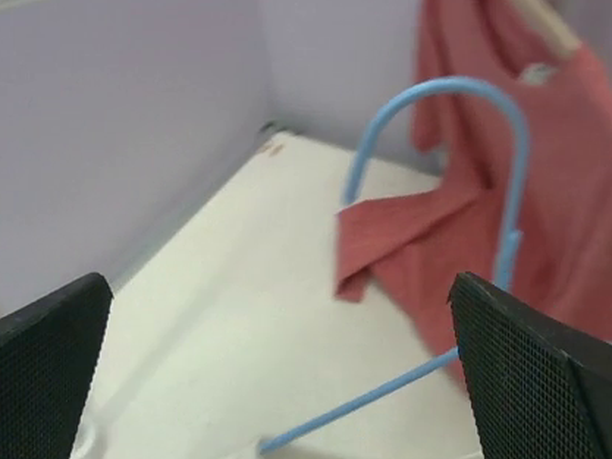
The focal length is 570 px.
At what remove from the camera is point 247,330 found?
26.65 inches

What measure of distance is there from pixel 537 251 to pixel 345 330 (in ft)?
0.769

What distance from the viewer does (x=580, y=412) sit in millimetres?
86

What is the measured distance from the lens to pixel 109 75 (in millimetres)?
662

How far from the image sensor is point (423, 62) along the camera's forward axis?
27.15 inches

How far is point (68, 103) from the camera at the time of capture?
0.626 m

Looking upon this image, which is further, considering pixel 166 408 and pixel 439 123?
pixel 439 123

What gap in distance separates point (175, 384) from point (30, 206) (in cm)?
25.4

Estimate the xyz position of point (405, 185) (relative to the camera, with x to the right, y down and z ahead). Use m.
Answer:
(0.144, -0.064, 0.831)

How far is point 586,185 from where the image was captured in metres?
0.407

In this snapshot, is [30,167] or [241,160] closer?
[30,167]

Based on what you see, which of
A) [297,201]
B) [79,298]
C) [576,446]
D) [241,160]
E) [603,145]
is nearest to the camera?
[576,446]

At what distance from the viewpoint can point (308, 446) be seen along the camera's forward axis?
56.4cm

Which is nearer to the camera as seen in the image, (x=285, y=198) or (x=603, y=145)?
(x=603, y=145)

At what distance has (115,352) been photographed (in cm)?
67.2

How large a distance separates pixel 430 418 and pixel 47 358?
0.524 metres

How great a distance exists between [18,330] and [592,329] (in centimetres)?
42.1

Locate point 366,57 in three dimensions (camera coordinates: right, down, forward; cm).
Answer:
(8.7, -25.0, 82.7)

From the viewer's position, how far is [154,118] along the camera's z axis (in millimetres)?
749

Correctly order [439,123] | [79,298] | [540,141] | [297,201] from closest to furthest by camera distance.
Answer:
[79,298] < [540,141] < [439,123] < [297,201]

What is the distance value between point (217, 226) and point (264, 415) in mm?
298

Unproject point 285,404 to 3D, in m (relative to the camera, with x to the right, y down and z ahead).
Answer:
(-0.022, 0.184, 0.606)

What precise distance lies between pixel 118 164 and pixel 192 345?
9.70 inches
